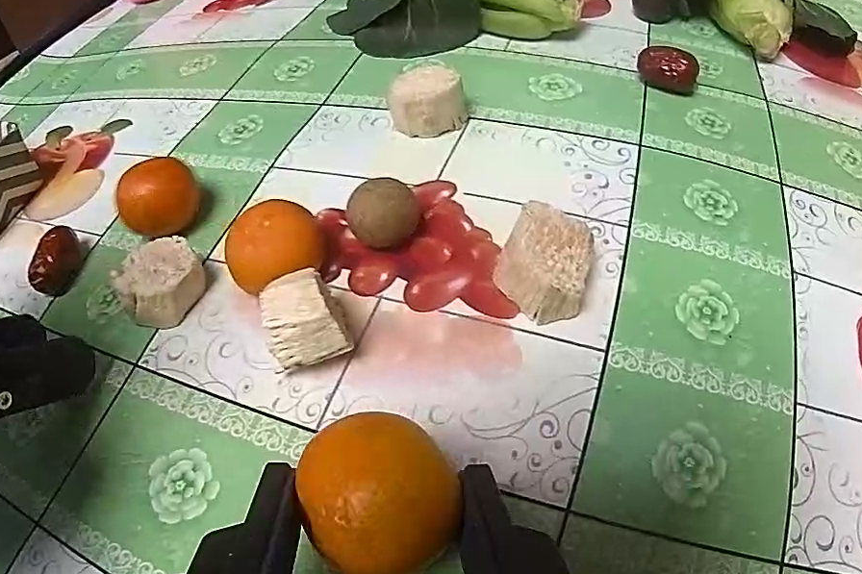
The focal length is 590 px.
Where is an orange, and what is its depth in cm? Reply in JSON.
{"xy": [377, 499], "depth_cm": 10.0}
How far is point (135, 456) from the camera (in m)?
0.159
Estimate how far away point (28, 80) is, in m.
0.359
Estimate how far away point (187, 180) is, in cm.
20.4
